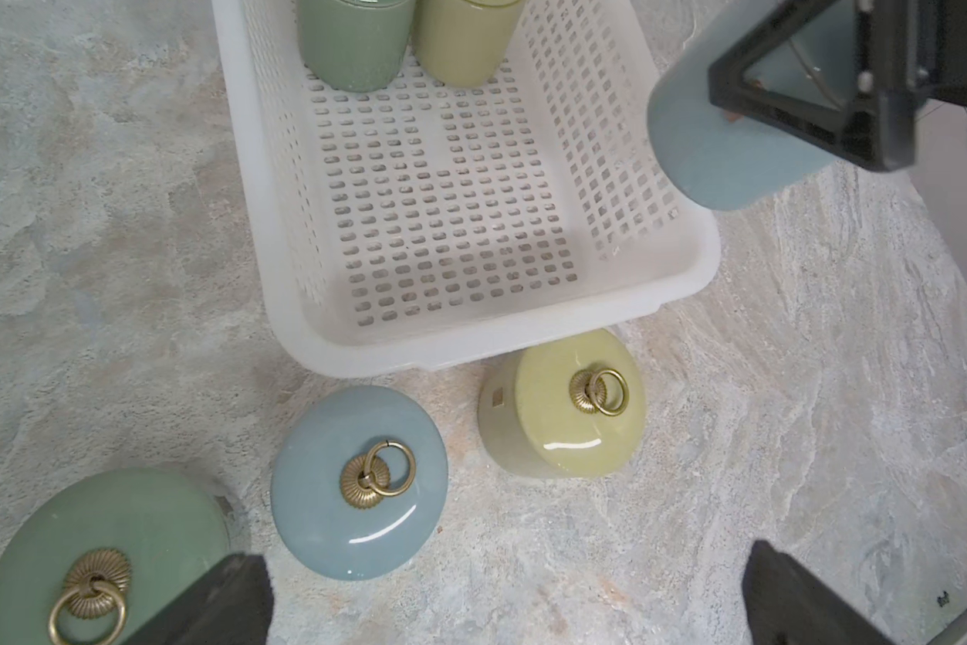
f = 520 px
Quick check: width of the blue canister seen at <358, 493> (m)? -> My estimate is 0.076 metres.
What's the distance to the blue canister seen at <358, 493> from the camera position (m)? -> I'd estimate 0.225 metres.
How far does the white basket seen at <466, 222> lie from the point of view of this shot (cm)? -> The depth is 38.3 centimetres.
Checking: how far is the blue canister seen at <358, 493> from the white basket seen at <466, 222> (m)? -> It comes to 0.203 metres.
